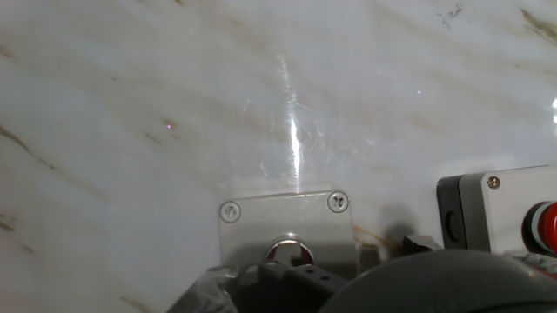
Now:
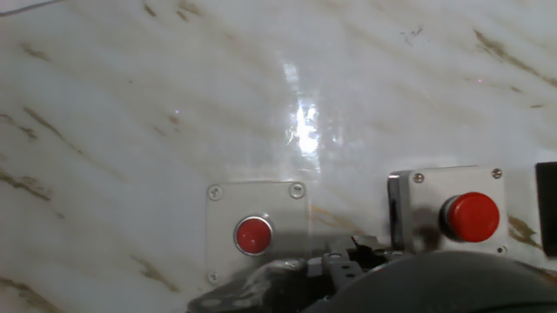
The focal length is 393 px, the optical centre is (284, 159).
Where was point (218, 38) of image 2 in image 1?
[220, 25]
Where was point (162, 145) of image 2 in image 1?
[155, 156]
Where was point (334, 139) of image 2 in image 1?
[367, 141]
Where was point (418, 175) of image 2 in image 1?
[492, 178]
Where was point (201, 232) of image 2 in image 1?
[207, 262]
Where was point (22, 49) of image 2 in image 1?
out of view
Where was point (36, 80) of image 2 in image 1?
out of view
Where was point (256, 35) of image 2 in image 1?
[266, 20]
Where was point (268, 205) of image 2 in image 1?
[301, 223]
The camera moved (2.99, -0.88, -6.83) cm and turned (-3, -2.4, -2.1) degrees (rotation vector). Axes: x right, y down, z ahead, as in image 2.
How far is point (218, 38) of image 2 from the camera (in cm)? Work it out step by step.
In image 1: (220, 25)
Lens distortion: small
Without the rotation = (220, 25) rotated by (3, 2.4, 2.1) degrees = (241, 0)
Parallax in y = 0 - 38 = -38 px
Pixels from centre = 0 - 159 = -159 px
Depth = (focal length * move down - pixels from centre * move ahead) / parallax = (393 * (-0.88) - (-159) * (-6.83)) / (-38) = (-345.84 - 1085.97) / (-38) = -1431.81 / (-38) = 37.7 cm
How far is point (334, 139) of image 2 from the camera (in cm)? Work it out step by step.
In image 1: (367, 141)
Lens distortion: small
Without the rotation = (367, 141) rotated by (3, 2.4, 2.1) degrees = (386, 123)
Parallax in x = 386 - 334 = 52 px
Pixels from centre = 386 - 284 = 102 px
Depth = (focal length * move right - pixels from centre * move ahead) / parallax = (393 * 2.99 - 102 * (-6.83)) / 52 = (1175.07 - (-696.66)) / 52 = 1871.73 / 52 = 36.0 cm
